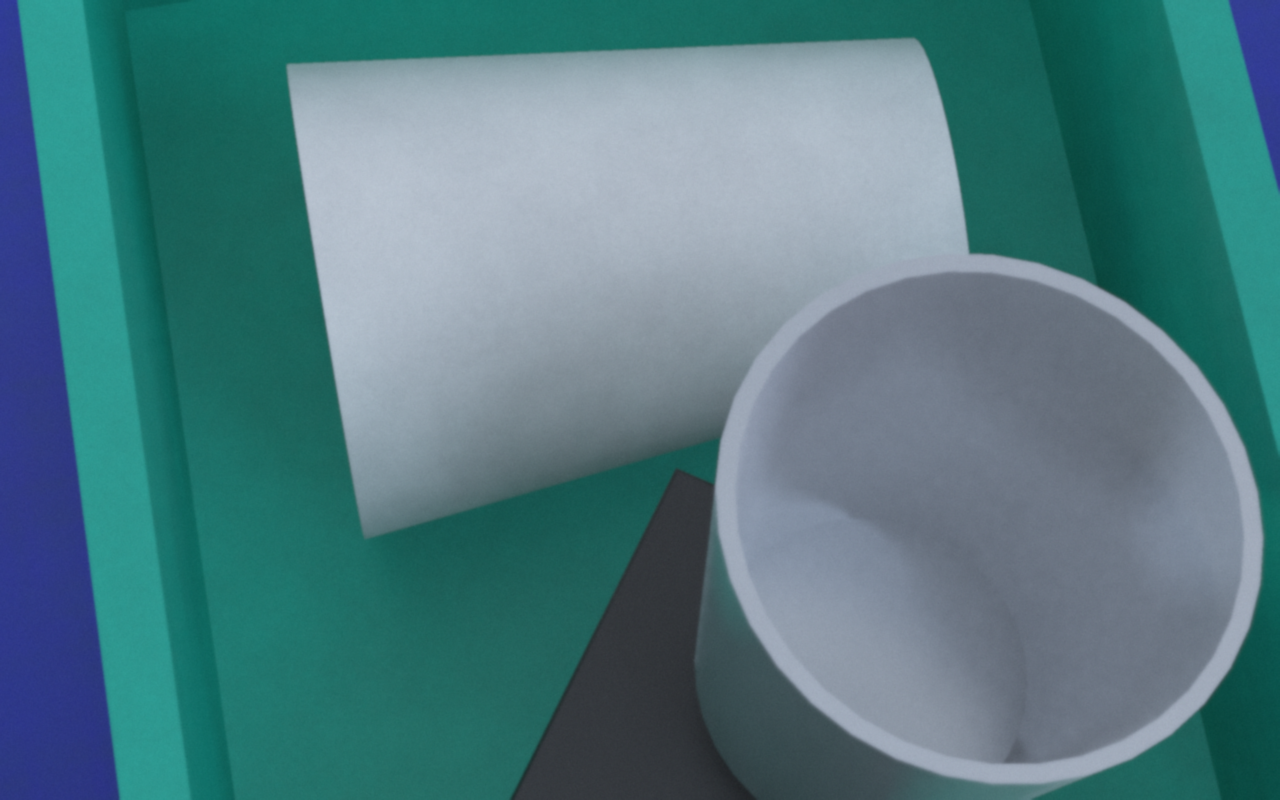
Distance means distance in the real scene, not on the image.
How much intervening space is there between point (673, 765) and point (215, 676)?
0.10m

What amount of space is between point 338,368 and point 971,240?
152 mm

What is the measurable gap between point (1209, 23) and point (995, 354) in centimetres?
7.2

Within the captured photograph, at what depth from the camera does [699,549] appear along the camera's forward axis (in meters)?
0.72

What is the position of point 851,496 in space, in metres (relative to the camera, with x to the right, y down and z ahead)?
(0.036, 0.016, 0.700)

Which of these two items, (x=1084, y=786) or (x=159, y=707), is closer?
(x=159, y=707)

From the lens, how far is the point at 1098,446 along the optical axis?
666 millimetres

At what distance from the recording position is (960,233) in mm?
726

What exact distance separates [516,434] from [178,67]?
13.9 centimetres

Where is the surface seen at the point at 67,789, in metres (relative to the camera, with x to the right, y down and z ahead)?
(-0.106, 0.072, 0.762)

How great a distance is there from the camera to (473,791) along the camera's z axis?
758 millimetres

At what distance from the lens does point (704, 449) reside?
0.78 m

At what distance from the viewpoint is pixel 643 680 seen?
70.7cm

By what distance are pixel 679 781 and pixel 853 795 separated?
0.06 meters

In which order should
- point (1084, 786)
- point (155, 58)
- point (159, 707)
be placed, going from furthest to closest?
point (155, 58)
point (1084, 786)
point (159, 707)

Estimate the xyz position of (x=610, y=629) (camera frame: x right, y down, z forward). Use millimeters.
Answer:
(-5, 40, 710)

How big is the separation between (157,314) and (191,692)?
106mm

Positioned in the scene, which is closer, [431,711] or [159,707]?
[159,707]

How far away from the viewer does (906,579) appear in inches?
27.76

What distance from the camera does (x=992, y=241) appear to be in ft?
2.63

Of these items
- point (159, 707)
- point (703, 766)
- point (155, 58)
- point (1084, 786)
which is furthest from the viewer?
point (155, 58)

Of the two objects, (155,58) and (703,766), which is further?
(155,58)

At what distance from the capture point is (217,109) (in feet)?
2.67
